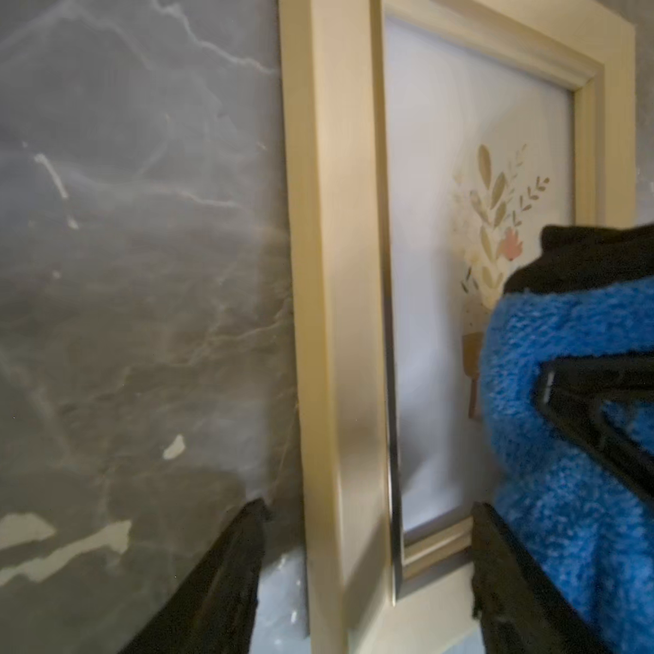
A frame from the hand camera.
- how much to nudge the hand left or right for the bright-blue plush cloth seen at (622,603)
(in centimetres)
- 5.1 centimetres right
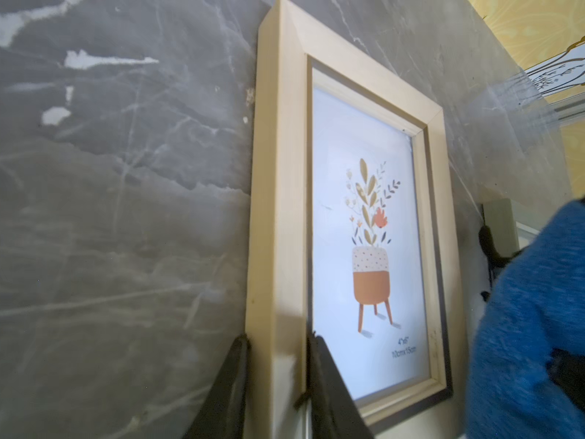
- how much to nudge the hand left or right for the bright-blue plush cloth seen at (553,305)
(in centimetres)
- 13.9 centimetres right
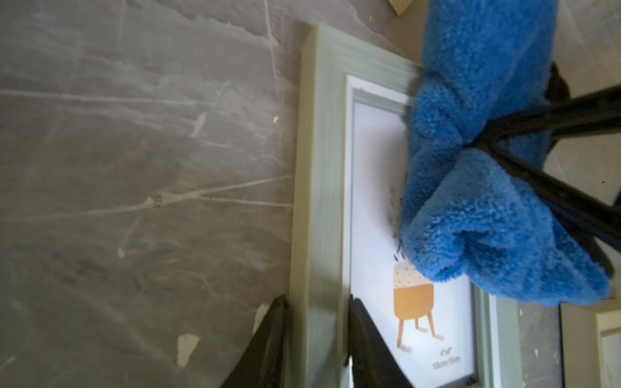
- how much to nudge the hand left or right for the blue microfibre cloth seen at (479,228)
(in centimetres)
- 6.6 centimetres right
